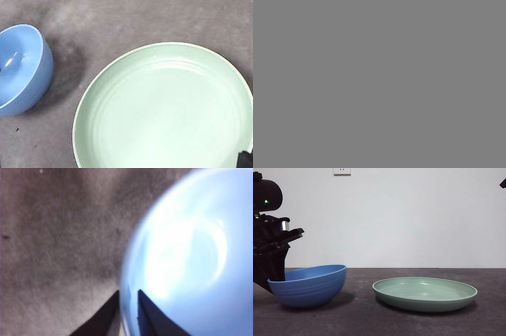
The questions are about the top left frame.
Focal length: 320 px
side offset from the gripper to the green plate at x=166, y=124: Right 5.4 centimetres.
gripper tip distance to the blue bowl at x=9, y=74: 39.9 centimetres.
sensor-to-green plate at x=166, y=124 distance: 36.7 centimetres.
